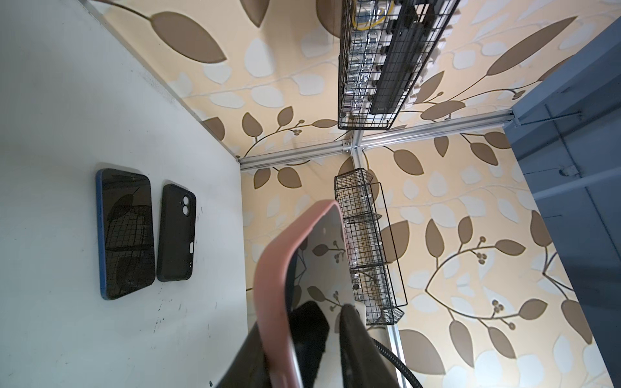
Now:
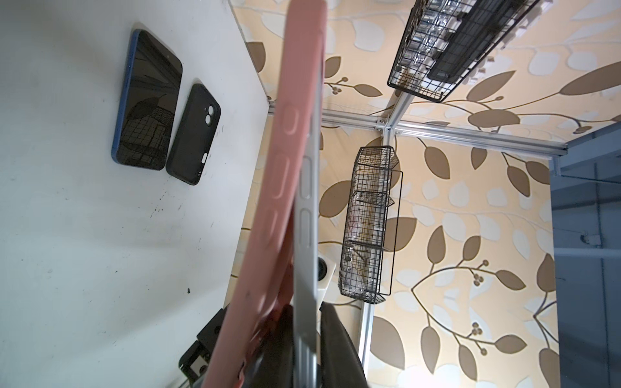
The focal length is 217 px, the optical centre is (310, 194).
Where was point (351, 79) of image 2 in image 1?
[307, 120]
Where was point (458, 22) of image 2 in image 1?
[378, 73]
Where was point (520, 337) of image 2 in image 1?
[539, 299]
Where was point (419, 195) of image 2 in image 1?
[402, 198]
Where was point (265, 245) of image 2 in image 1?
moved
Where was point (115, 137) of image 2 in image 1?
[101, 277]
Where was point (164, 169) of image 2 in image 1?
[155, 279]
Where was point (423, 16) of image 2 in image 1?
[348, 76]
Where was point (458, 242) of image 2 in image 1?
[452, 229]
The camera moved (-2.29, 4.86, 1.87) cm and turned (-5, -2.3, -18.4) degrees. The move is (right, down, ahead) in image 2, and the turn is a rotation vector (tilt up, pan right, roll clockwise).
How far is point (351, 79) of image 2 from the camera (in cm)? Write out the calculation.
Match in image 1: (307, 120)
Lens distortion: small, but non-square pixels can throw off triangulation
Estimated depth ≈ 58.9 cm
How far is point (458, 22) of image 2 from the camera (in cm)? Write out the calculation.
Match in image 1: (378, 73)
Lens distortion: small, but non-square pixels can throw off triangulation
Estimated depth ≈ 24.3 cm
